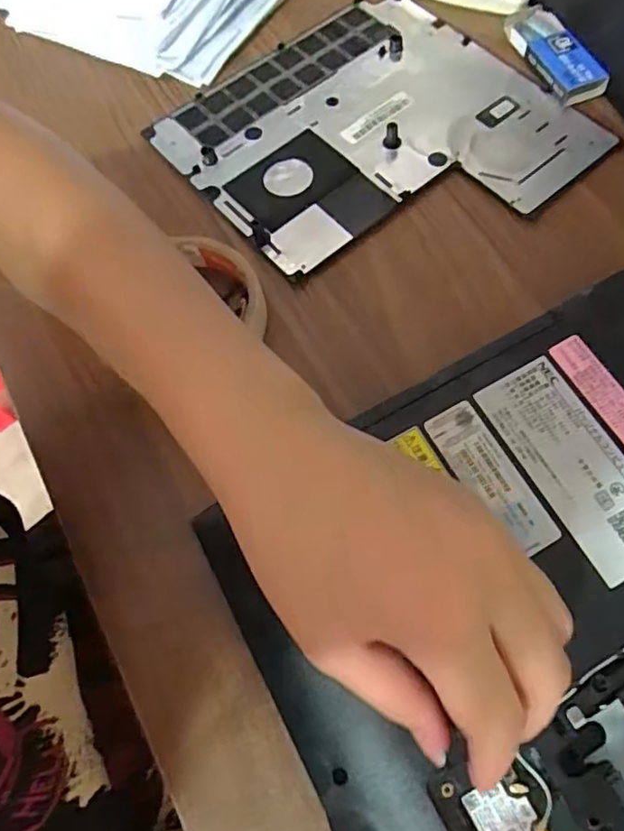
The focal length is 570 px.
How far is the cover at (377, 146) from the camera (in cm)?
35.8
